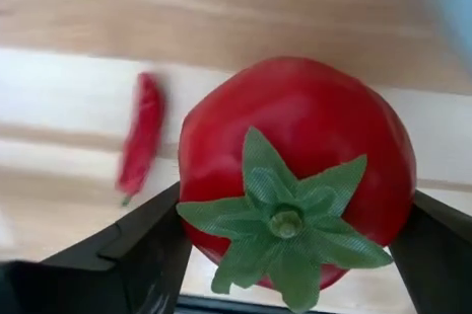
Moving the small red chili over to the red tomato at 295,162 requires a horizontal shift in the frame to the right.
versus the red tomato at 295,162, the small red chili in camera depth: farther
